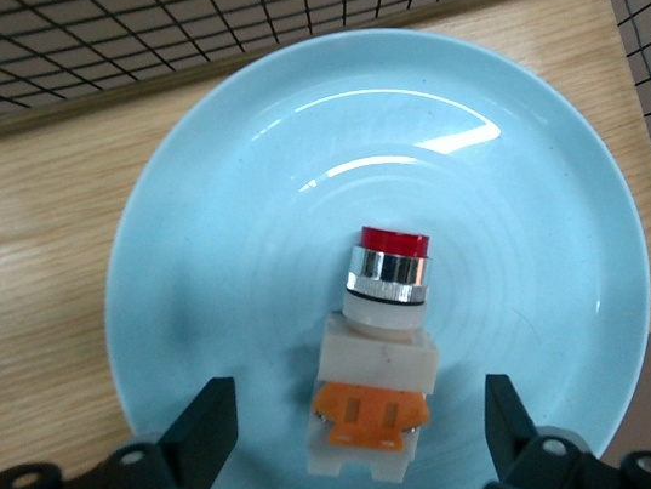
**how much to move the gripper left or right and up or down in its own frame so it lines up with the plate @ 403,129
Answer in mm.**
Right by 14 mm, up by 91 mm

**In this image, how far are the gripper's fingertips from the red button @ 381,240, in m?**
0.057 m

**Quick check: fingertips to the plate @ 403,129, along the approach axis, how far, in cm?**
1.1 cm

